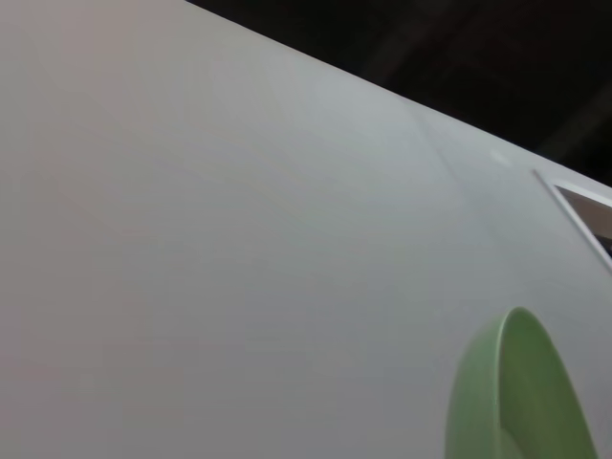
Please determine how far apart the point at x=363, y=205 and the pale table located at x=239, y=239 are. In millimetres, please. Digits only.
181
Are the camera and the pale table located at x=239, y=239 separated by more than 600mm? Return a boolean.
False
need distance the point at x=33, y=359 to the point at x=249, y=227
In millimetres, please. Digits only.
200
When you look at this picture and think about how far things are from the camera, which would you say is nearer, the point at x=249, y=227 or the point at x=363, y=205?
point at x=249, y=227
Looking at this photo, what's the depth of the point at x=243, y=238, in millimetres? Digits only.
448
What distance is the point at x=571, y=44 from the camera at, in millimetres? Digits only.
2032
